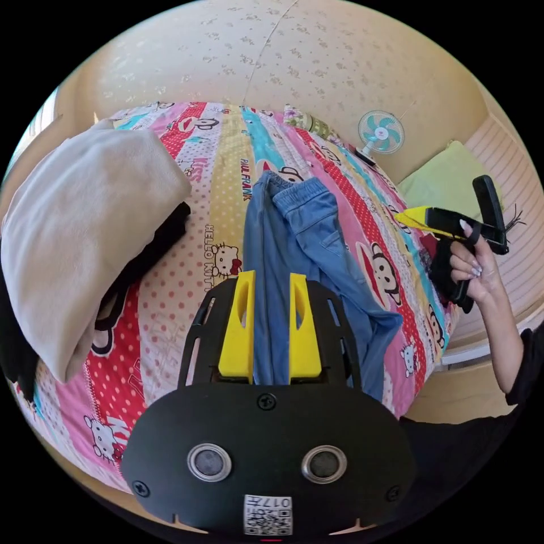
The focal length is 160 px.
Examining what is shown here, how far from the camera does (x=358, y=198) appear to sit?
20.07 inches

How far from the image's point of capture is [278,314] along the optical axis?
0.22 metres

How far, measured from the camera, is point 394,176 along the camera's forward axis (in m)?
1.35

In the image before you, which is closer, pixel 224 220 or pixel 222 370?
pixel 222 370

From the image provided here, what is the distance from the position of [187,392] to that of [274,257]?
21.9 centimetres

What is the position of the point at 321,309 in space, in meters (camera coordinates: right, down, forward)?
(0.027, 0.019, 0.090)

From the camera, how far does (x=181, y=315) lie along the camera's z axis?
0.18 meters

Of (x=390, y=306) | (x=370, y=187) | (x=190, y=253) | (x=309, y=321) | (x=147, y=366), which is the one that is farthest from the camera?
(x=370, y=187)

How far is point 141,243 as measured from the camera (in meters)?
0.12

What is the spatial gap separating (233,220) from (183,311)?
0.17 m

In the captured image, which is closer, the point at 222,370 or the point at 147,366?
the point at 222,370

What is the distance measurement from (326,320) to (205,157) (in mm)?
448

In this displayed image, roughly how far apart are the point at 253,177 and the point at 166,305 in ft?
1.07

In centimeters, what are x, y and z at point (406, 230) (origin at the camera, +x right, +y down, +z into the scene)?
(65.0, -23.2, 60.4)

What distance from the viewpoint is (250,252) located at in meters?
0.24

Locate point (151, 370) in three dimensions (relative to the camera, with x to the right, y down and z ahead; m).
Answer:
(-0.154, 0.116, 0.143)

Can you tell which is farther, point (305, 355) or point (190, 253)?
point (190, 253)

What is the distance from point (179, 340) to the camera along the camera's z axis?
17.2 cm

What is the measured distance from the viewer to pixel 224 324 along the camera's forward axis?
0.08 meters

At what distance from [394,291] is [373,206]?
364mm

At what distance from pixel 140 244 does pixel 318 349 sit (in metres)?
0.17

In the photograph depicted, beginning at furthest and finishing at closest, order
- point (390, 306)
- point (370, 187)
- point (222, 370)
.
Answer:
point (370, 187) > point (390, 306) > point (222, 370)

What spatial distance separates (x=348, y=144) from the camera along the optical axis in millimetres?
957
